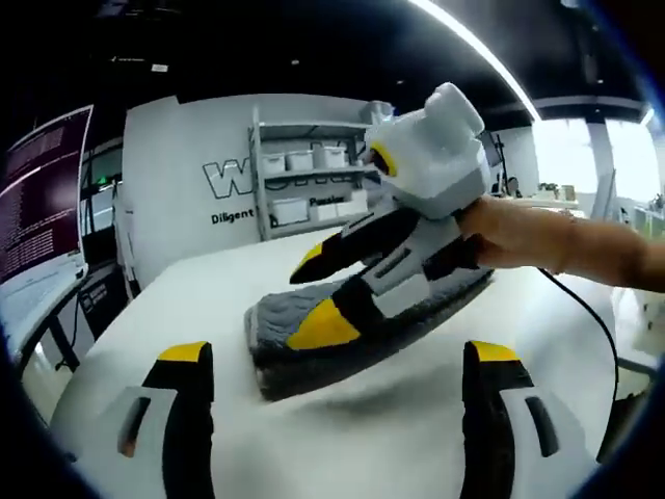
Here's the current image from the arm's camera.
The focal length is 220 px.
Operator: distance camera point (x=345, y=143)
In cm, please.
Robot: 304.3 centimetres
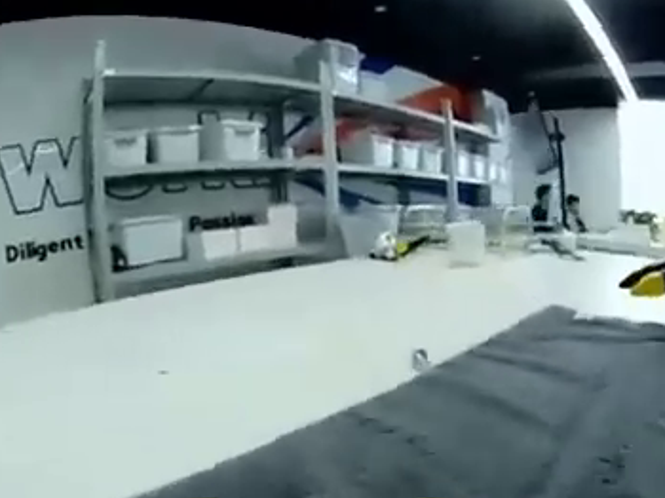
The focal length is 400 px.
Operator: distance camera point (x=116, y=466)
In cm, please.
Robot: 22.9 centimetres
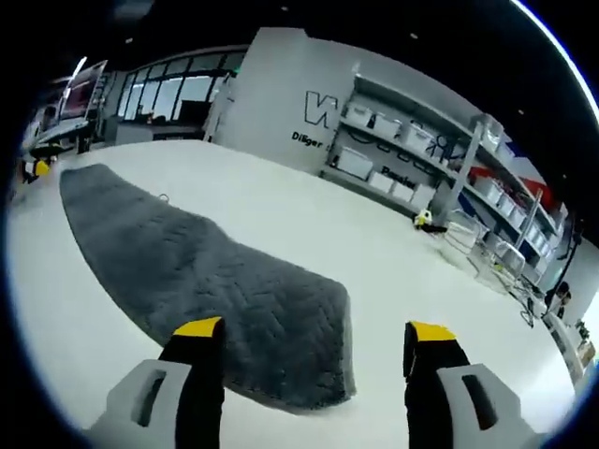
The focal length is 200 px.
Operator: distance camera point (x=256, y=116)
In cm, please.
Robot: 237.2 centimetres
